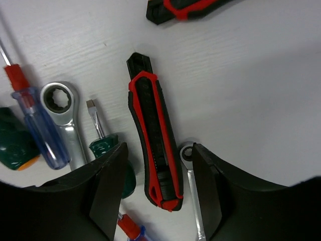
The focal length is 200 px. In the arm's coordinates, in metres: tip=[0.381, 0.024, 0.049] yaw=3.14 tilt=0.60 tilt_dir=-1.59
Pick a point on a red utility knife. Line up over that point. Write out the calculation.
Red utility knife: pixel (155, 141)
Spot straight below the gripper: (159, 136)
Gap right in the image: about -0.004 m
Gap up in the image: about -0.005 m
Image right, in the arm's axes = (cos(yaw), sin(yaw)) = (cos(3.14), sin(3.14)) = (-1.000, 0.002)
Image up, in the arm's axes = (-sin(yaw), cos(yaw)) = (-0.002, -1.000)
Move = gap right * image right + gap up * image up = -0.004 * (-1.000, 0.002) + (-0.005) * (-0.002, -1.000) = (0.004, 0.005) m
Target = tip + move = (0.381, 0.024) + (0.004, 0.005) = (0.385, 0.029) m
Length of the move = sqrt(0.004^2 + 0.005^2) = 0.006 m
Lined up before the move (within 0.02 m)? 0.006 < 0.02, so yes
